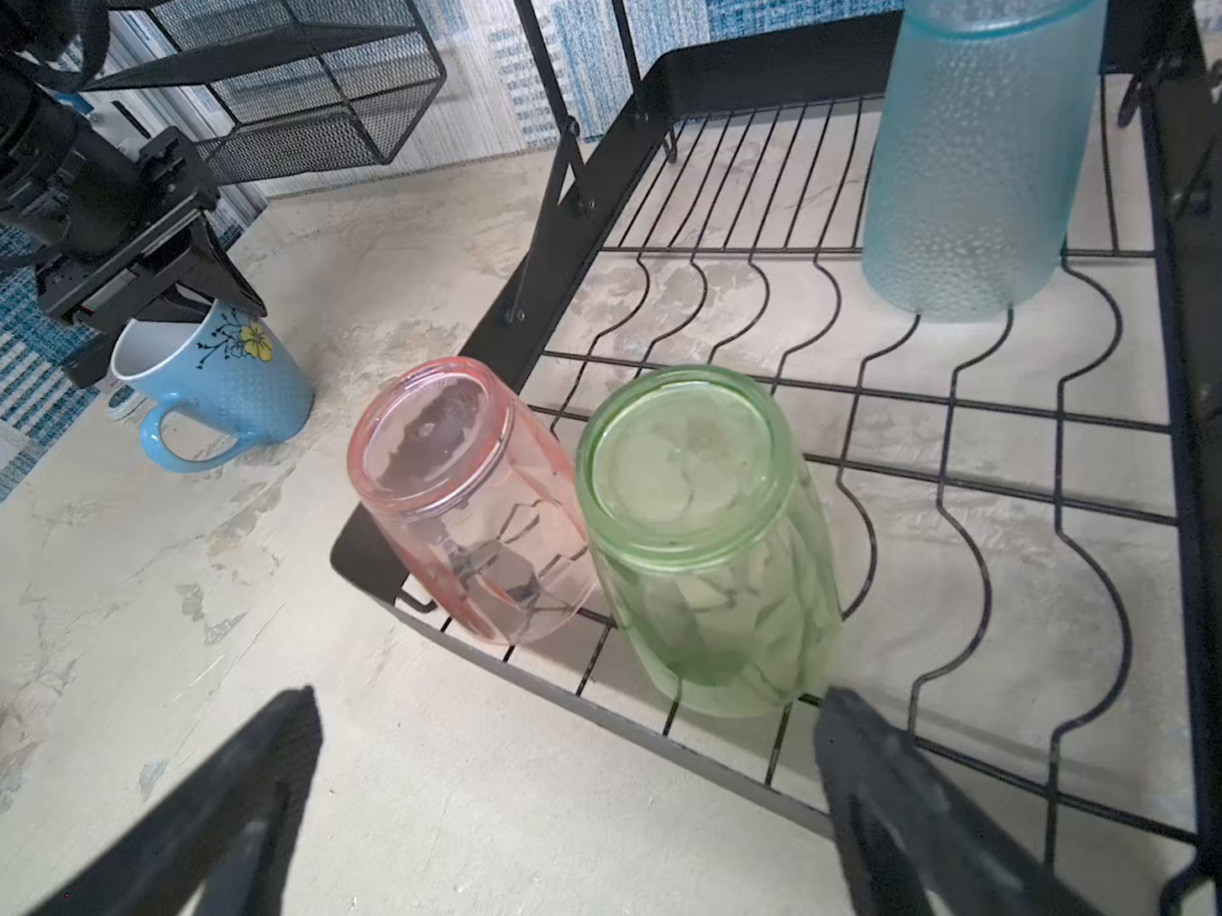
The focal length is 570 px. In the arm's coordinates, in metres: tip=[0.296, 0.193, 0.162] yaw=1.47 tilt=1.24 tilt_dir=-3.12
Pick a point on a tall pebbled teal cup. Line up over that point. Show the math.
Tall pebbled teal cup: pixel (998, 50)
Going straight down, the gripper lands at: (715, 860)
Offset right in the image ≈ 0.150 m
Offset up in the image ≈ 0.186 m
Image right, in the arm's axes = (cos(yaw), sin(yaw)) = (cos(1.47), sin(1.47)) = (0.101, 0.995)
Image up, in the arm's axes = (-sin(yaw), cos(yaw)) = (-0.995, 0.101)
Move = offset right * image right + offset up * image up = 0.150 * (0.101, 0.995) + 0.186 * (-0.995, 0.101) = (-0.170, 0.168) m
Goal = tip + move = (0.296, 0.193) + (-0.170, 0.168) = (0.126, 0.361) m
Distance to move = sqrt((-0.170)^2 + 0.168^2) = 0.239 m
Lined up before moving (within 0.02 m)? 0.239 >= 0.02, so no
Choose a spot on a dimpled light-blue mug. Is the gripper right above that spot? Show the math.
Dimpled light-blue mug: pixel (219, 373)
Going straight down, the gripper lands at: (715, 860)
Offset right in the image ≈ -0.256 m
Offset up in the image ≈ 0.229 m
Image right, in the arm's axes = (cos(yaw), sin(yaw)) = (cos(1.47), sin(1.47)) = (0.101, 0.995)
Image up, in the arm's axes = (-sin(yaw), cos(yaw)) = (-0.995, 0.101)
Move = offset right * image right + offset up * image up = -0.256 * (0.101, 0.995) + 0.229 * (-0.995, 0.101) = (-0.254, -0.232) m
Goal = tip + move = (0.296, 0.193) + (-0.254, -0.232) = (0.042, -0.039) m
Distance to move = sqrt((-0.254)^2 + (-0.232)^2) = 0.344 m
Lined up (within 0.02 m)? 0.344 >= 0.02, so no
